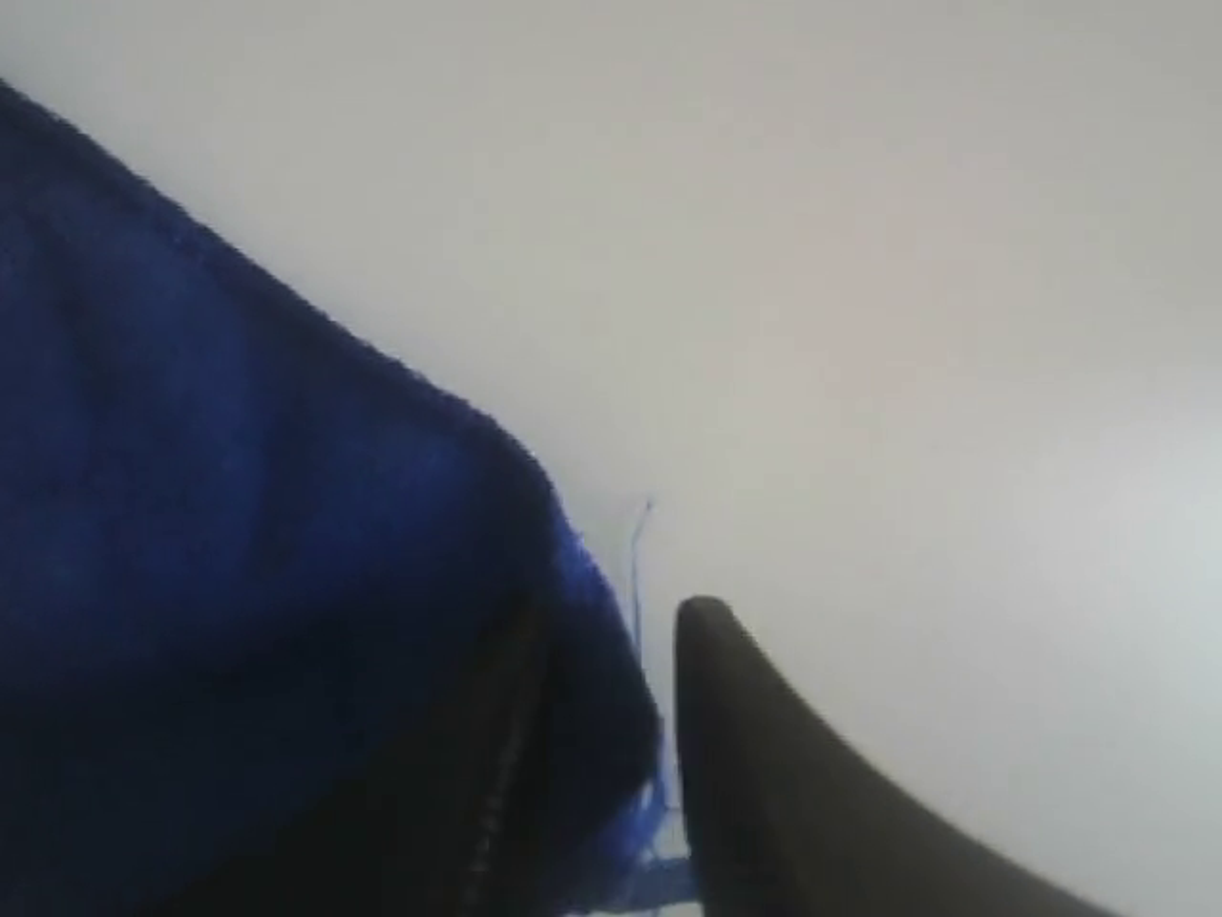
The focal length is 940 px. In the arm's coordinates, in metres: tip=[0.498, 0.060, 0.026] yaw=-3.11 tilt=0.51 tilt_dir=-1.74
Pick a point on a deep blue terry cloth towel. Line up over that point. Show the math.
Deep blue terry cloth towel: pixel (264, 533)
Where the gripper would land: (586, 653)
Gap right in the picture ≈ -0.045 m
Gap up in the picture ≈ 0.016 m
Picture right, in the arm's axes = (cos(yaw), sin(yaw)) = (cos(-3.11), sin(-3.11)) = (-1.000, -0.032)
Picture up, in the arm's axes = (-sin(yaw), cos(yaw)) = (0.032, -1.000)
Move = gap right × picture right + gap up × picture up = -0.045 × (-1.000, -0.032) + 0.016 × (0.032, -1.000) = (0.046, -0.015) m
Target = tip + move = (0.498, 0.060) + (0.046, -0.015) = (0.544, 0.045) m
Distance to move = √(0.046² + (-0.015)²) = 0.048 m
Already lined up (within 0.02 m)? 0.048 ≥ 0.02, so no
